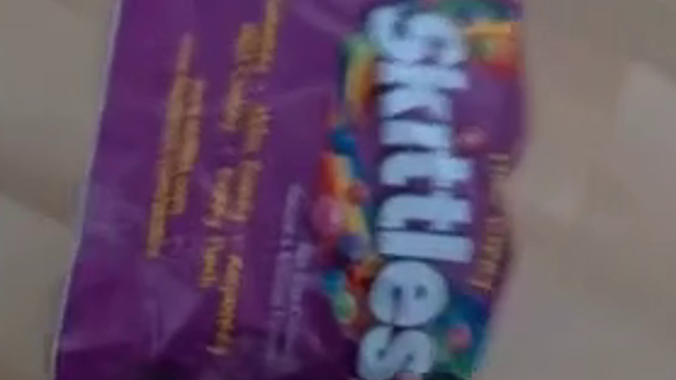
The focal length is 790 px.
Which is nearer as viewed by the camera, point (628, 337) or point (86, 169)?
point (86, 169)

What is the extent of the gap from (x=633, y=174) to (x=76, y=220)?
97 mm

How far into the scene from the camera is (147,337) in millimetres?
107

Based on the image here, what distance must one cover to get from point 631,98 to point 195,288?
8.9cm

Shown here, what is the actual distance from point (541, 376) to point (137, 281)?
6.9cm

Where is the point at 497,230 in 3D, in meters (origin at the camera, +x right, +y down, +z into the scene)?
(0.024, 0.007, 0.130)

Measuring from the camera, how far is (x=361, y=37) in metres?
0.127

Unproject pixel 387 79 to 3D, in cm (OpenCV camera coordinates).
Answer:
(0.7, -1.6, 12.5)

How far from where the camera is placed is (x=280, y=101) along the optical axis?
0.120m

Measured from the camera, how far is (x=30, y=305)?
4.21 inches

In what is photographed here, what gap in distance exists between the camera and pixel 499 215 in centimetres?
13.2

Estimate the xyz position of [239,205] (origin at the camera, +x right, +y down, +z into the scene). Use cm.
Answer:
(-1.4, 0.2, 11.4)

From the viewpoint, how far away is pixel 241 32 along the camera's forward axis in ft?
0.402

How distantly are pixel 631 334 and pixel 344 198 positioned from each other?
0.061 metres

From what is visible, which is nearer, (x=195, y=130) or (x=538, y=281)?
(x=195, y=130)

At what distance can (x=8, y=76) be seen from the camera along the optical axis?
0.112 m

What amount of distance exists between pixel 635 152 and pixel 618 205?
11 millimetres

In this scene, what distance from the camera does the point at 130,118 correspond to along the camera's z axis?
116 millimetres

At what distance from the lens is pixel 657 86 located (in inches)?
6.17

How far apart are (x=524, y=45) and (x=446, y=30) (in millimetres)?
21
